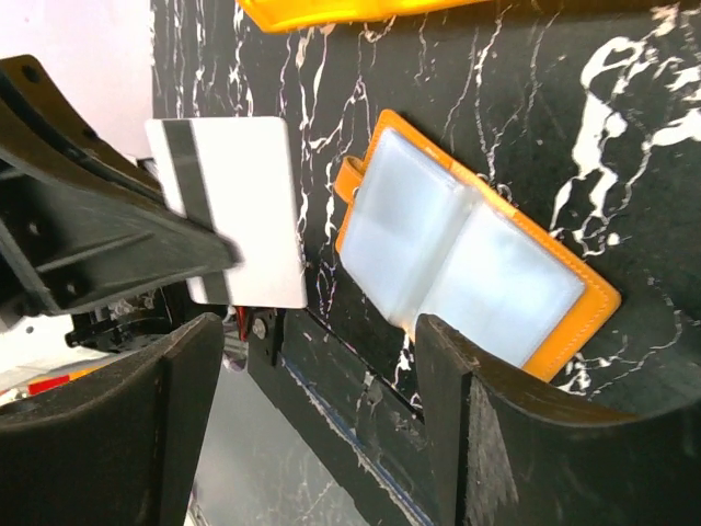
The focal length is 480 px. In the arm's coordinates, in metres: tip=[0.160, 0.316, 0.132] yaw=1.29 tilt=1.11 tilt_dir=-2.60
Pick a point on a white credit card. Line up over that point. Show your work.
White credit card: at (221, 156)
Spot straight below the gripper: (525, 275)
Gap right in the picture ≈ -0.055 m
Gap up in the picture ≈ 0.052 m
Picture right, in the arm's axes = (cos(yaw), sin(yaw)) = (cos(1.29), sin(1.29)) = (0.277, 0.961)
Picture up, in the arm's axes = (-sin(yaw), cos(yaw)) = (-0.961, 0.277)
Move = gap right × picture right + gap up × picture up = -0.055 × (0.277, 0.961) + 0.052 × (-0.961, 0.277) = (-0.065, -0.038) m
New position = tip + move = (0.160, 0.316) + (-0.065, -0.038) = (0.095, 0.278) m
Distance to move = √((-0.065)² + (-0.038)²) = 0.075 m
Lined up to begin with (within 0.02 m)? 0.075 ≥ 0.02, so no
